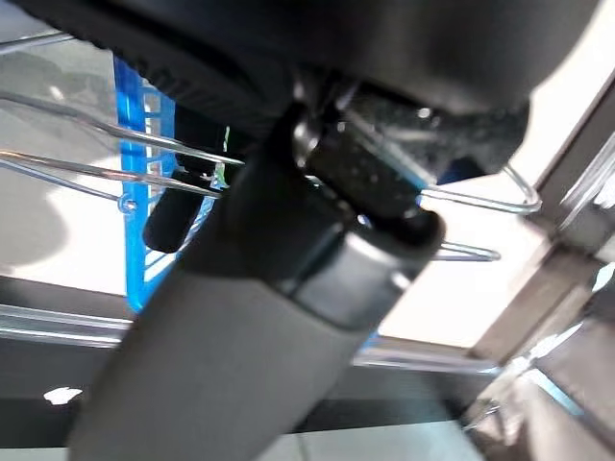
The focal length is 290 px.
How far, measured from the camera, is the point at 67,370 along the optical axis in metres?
0.496

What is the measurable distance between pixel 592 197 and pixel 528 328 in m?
0.573

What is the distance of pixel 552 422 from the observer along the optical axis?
3.660ft

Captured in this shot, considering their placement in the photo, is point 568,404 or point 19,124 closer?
point 19,124

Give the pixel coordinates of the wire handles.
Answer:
[465, 196]

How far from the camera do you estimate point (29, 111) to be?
0.423 meters

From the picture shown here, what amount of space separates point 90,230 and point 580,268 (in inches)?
58.02

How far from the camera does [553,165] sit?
876 mm

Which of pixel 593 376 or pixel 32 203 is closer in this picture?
pixel 32 203

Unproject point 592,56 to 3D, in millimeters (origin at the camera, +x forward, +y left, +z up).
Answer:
(744, -751, 503)

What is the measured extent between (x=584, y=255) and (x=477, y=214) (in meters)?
0.522

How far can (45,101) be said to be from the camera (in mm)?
424

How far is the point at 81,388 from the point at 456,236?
994 mm

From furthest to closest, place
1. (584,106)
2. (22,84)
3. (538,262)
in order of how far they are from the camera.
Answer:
(538,262) → (584,106) → (22,84)

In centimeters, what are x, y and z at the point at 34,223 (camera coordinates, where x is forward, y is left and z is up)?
(49.1, 48.0, 3.6)

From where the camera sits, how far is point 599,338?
108.5 cm

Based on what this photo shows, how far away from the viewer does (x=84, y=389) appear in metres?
0.525

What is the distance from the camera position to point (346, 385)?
0.816 meters
